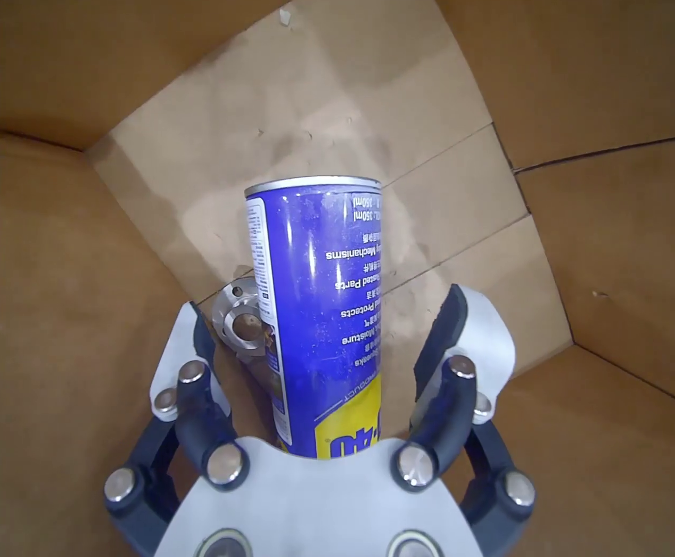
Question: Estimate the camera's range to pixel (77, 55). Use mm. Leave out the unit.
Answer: 91

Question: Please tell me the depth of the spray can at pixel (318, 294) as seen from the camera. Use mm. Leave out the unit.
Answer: 114

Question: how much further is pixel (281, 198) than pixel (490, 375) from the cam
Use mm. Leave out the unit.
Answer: 25

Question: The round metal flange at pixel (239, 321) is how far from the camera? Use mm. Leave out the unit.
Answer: 170

